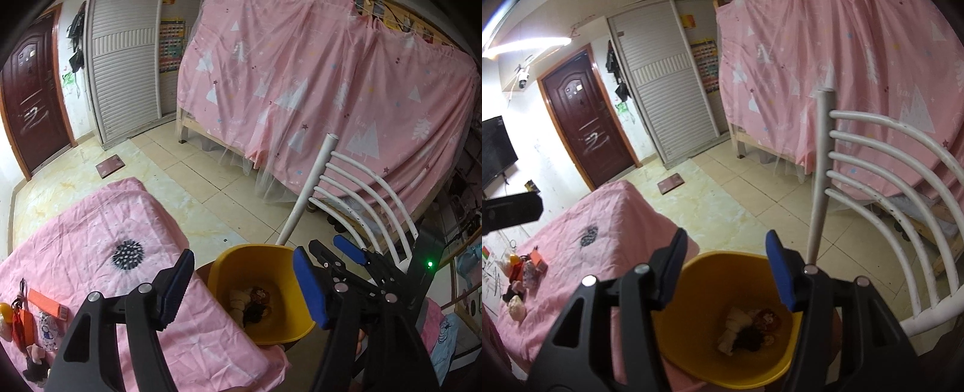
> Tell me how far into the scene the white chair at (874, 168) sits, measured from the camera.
19.3cm
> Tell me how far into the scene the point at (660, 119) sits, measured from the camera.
183.4cm
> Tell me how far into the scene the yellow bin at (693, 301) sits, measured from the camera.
30.3cm
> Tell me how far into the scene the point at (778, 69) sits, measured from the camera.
98.0cm
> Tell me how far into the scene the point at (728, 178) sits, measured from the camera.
164.2cm
